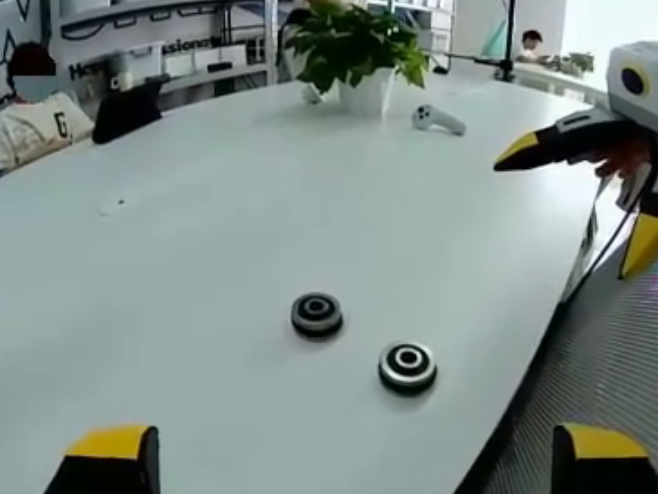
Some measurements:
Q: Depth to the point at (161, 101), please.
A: Maybe 234.3cm.
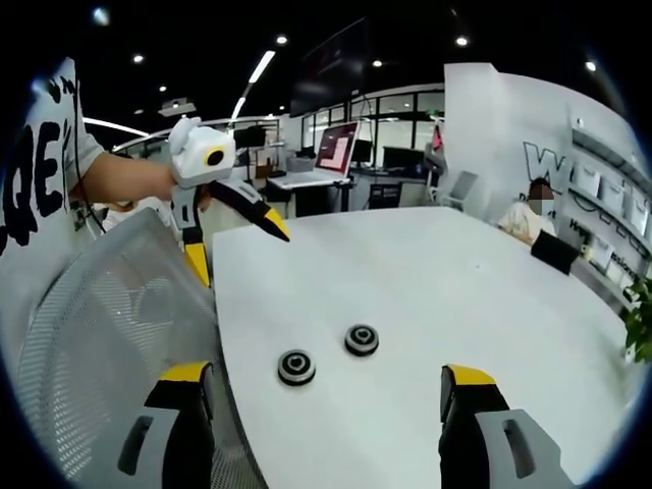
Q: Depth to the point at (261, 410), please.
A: Maybe 17.7cm.
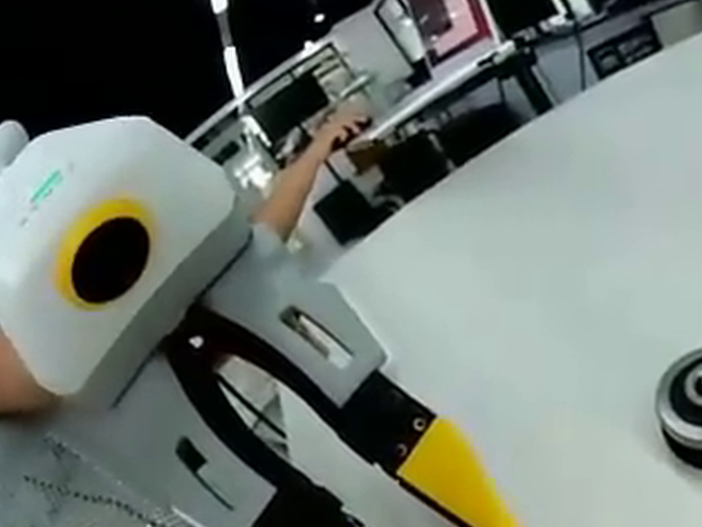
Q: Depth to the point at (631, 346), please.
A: Maybe 17.4cm.
